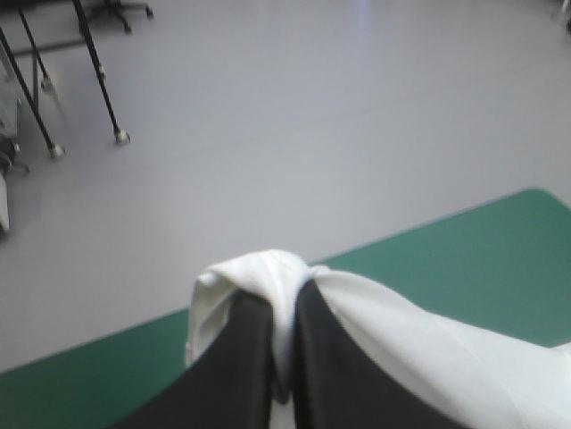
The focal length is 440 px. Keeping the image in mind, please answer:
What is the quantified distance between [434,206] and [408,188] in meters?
0.14

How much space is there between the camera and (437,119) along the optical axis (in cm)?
224.8

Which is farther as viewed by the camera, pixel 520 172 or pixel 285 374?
pixel 520 172

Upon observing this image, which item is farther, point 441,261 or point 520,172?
point 520,172

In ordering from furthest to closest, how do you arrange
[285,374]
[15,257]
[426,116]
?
[426,116] > [15,257] > [285,374]

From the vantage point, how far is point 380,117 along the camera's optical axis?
2294 mm

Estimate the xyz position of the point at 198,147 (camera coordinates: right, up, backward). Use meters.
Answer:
(-0.420, 0.230, -2.224)

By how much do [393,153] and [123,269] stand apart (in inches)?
50.31

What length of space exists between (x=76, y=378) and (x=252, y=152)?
1.58 metres

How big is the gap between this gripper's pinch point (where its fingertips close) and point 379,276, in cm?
66.6

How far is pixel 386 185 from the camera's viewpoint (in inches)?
74.85

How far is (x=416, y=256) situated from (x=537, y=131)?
169.1cm

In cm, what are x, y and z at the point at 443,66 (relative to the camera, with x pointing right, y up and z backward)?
(96.9, 75.4, -265.8)

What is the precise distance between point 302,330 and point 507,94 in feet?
8.69

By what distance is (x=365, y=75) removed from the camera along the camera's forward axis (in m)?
2.63

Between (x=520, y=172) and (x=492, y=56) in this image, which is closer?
(x=520, y=172)

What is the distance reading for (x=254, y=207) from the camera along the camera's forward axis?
6.076 feet

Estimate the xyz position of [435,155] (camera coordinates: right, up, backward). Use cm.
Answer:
(70.7, 17.2, -203.4)

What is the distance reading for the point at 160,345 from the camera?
68.1cm

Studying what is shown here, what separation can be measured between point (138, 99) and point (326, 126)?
115.5cm

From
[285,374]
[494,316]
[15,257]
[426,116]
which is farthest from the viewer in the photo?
[426,116]

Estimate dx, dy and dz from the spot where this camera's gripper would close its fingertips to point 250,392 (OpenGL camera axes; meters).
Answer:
(-0.006, 0.001, 0.053)

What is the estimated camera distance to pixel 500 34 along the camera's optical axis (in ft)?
9.62

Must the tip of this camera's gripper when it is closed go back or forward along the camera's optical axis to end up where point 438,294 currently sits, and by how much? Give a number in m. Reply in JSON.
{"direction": "forward", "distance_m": 0.604}

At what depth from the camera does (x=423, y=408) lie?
2.48 inches

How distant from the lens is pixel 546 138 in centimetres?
207.2

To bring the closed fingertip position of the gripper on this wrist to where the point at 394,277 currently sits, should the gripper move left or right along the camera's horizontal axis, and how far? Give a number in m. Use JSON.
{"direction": "right", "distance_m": 0.190}
